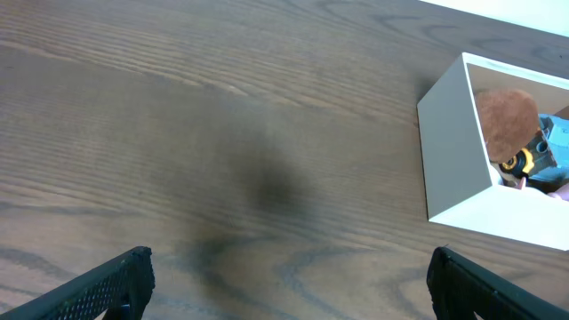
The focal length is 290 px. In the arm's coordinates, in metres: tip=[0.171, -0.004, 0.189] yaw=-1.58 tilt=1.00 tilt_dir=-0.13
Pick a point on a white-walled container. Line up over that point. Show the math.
White-walled container: pixel (475, 204)
Going straight down, the gripper lands at: (244, 305)
Offset right in the image ≈ 0.218 m
Offset up in the image ≈ 0.091 m
Image right, in the arm's axes = (cos(yaw), sin(yaw)) = (cos(-1.58), sin(-1.58)) = (-0.009, -1.000)
Image up, in the arm's axes = (-sin(yaw), cos(yaw)) = (1.000, -0.009)
Move = offset right × image right + offset up × image up = 0.218 × (-0.009, -1.000) + 0.091 × (1.000, -0.009) = (0.089, -0.219) m
Goal = tip + move = (0.171, -0.004) + (0.089, -0.219) = (0.260, -0.223) m
Distance to move = √(0.089² + (-0.219)²) = 0.236 m
Lined up before the move (within 0.02 m)? 0.236 ≥ 0.02, so no
